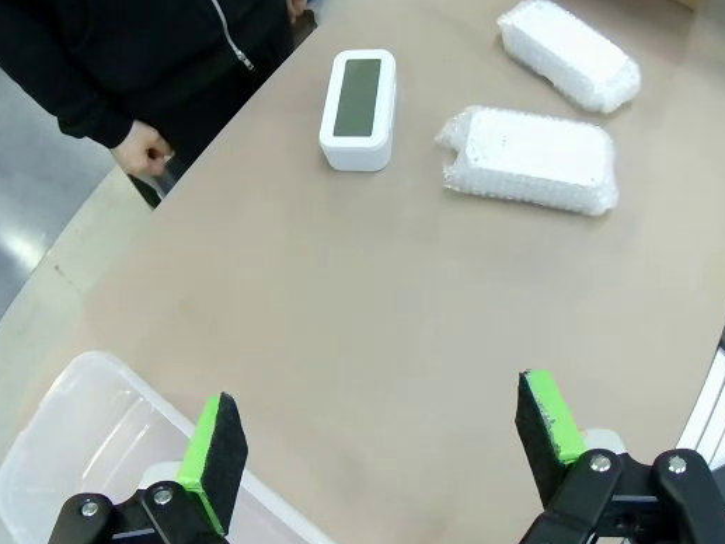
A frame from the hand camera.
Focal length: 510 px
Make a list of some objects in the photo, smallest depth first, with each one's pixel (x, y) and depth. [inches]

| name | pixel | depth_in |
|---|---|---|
| bubble wrapped package | [501, 153] | 18.2 |
| white digital device | [358, 117] | 20.1 |

